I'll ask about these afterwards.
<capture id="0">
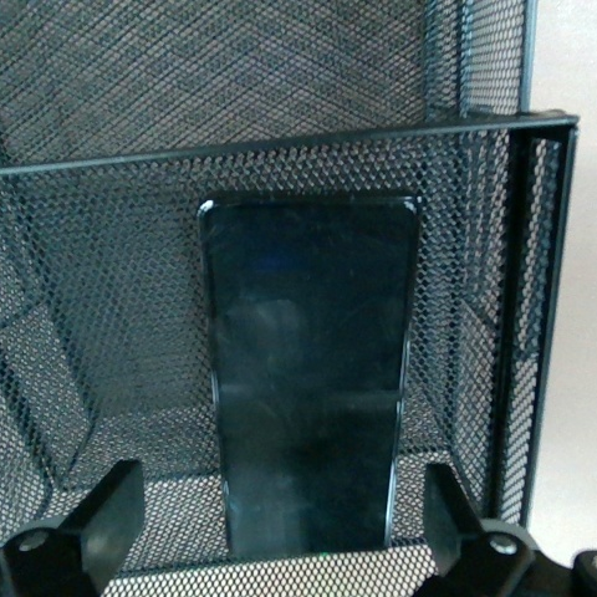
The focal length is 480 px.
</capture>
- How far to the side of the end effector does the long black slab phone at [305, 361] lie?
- Right 0.2 inches
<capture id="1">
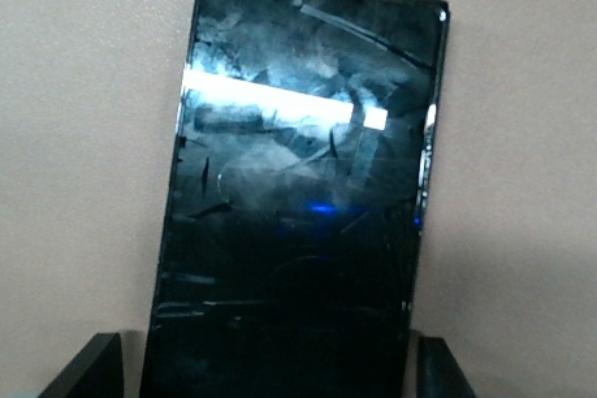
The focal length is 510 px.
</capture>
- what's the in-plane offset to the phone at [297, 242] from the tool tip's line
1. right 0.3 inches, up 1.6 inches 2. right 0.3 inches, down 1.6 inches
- 1.
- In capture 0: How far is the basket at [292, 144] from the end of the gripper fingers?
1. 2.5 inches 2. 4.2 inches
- 2.
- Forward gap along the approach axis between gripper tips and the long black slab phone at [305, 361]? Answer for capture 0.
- 0.4 inches
